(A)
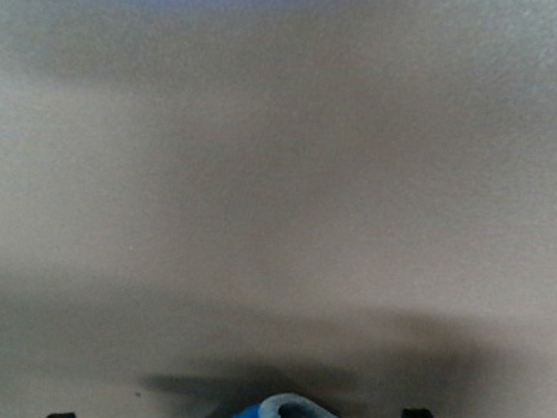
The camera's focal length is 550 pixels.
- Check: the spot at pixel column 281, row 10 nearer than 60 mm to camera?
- No
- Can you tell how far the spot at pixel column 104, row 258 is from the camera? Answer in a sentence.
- It's about 143 mm away.
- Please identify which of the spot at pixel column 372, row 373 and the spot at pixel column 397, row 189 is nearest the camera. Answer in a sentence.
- That's the spot at pixel column 397, row 189.
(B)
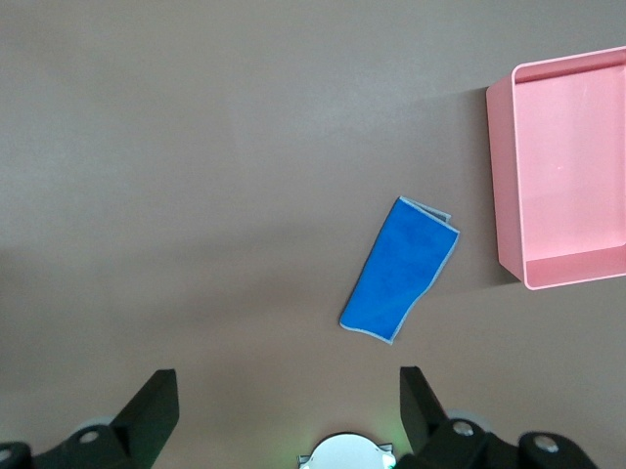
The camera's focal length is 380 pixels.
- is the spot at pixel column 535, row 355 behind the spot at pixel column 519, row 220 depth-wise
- Yes
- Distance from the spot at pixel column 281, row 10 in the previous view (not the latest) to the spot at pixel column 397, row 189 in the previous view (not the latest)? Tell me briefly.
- Best guess: 46 mm.
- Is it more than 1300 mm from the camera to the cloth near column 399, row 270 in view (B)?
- No
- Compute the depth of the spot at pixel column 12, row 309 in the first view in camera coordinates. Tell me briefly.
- 154 mm or so.
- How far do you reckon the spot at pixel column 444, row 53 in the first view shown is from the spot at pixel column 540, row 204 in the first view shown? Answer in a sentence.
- The distance is about 41 mm.
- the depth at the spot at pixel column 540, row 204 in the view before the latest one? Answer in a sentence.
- That's 122 mm.
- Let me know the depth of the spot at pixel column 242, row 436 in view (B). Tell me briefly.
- 729 mm or so.
